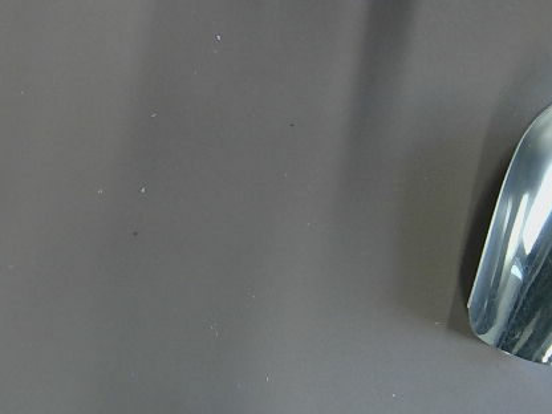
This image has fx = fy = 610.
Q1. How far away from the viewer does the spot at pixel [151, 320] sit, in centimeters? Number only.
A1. 33.6

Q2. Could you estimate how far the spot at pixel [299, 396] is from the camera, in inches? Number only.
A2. 13.3

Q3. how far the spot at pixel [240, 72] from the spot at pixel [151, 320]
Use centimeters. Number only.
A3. 14.8

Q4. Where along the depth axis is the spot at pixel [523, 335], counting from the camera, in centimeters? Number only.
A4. 33.6

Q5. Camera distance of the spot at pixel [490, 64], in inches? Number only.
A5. 13.7

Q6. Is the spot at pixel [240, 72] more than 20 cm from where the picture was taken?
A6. Yes.

